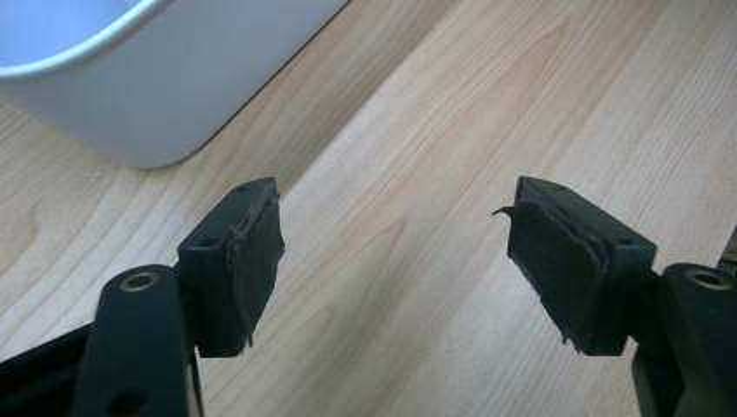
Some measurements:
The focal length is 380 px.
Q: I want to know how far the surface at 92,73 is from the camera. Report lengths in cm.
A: I'd estimate 10.6 centimetres.
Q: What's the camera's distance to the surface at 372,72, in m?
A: The surface at 372,72 sits about 0.193 metres away.
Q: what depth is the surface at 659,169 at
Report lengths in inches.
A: It's roughly 7.2 inches from the lens.
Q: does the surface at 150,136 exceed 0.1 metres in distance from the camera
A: yes
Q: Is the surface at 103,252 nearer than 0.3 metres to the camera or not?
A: yes
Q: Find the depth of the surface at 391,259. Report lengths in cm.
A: About 16.6 centimetres from the camera.
